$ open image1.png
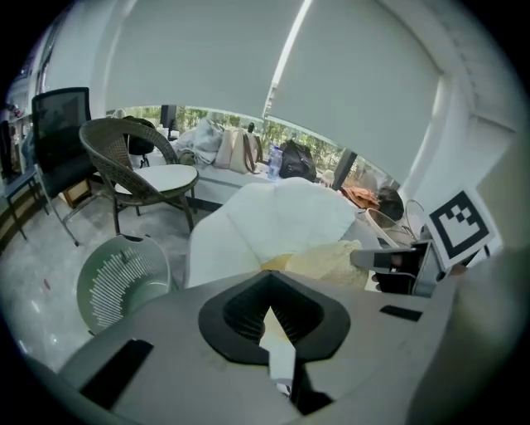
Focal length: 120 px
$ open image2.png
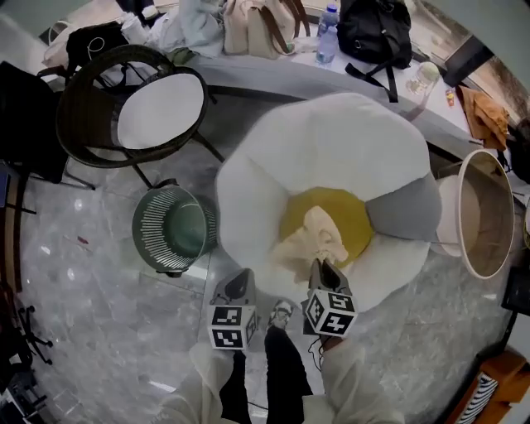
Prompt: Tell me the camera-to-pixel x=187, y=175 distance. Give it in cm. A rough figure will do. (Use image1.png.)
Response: 53cm.

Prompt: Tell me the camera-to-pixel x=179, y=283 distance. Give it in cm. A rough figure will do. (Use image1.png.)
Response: 50cm.

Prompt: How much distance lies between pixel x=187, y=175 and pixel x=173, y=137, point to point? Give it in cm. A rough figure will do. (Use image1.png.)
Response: 59cm.

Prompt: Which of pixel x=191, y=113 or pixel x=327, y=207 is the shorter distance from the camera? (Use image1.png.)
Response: Pixel x=327, y=207.

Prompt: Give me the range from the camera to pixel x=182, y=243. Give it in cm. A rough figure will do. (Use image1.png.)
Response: 68cm.

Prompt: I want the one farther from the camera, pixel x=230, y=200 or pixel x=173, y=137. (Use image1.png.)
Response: Pixel x=173, y=137.

